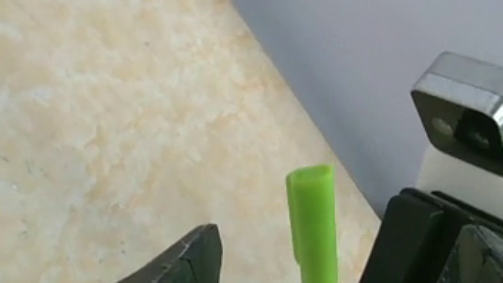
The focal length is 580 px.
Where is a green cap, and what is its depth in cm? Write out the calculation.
Position in the image: (310, 187)
Endpoints: (292, 233), (335, 231)
Size in pixels = sqrt((335 - 292)^2 + (233 - 231)^2) = 43 px
True size ≈ 1.2 cm
Distance = focal length * true size / size in pixels = 580 * 1.2 / 43 = 16.2 cm
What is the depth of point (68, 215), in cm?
43.5
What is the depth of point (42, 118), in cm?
44.9
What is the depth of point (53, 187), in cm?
43.4
